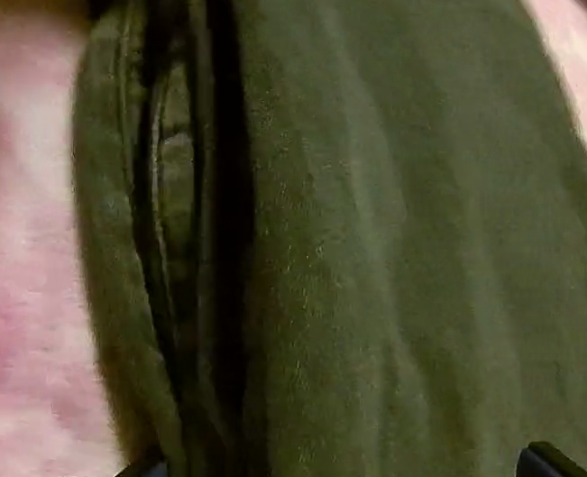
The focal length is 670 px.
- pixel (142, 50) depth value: 18.6 centimetres
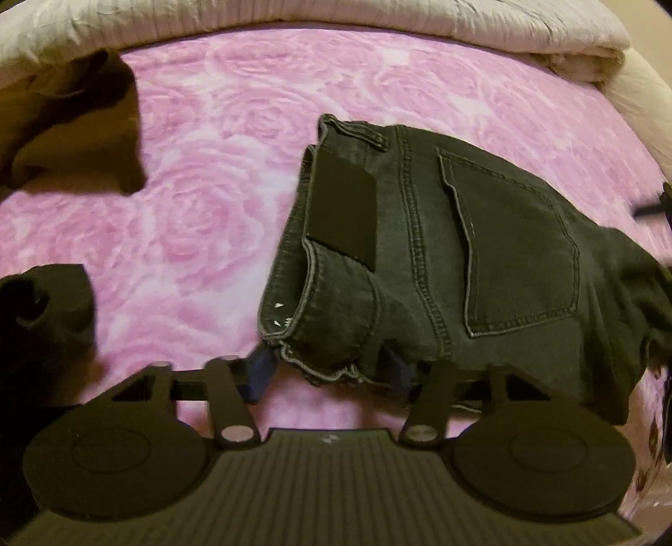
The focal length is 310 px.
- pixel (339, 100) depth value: 29.4 centimetres
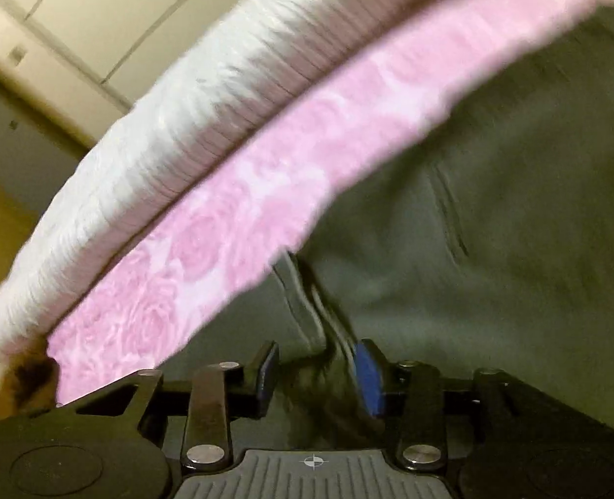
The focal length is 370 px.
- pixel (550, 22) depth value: 24.3 centimetres
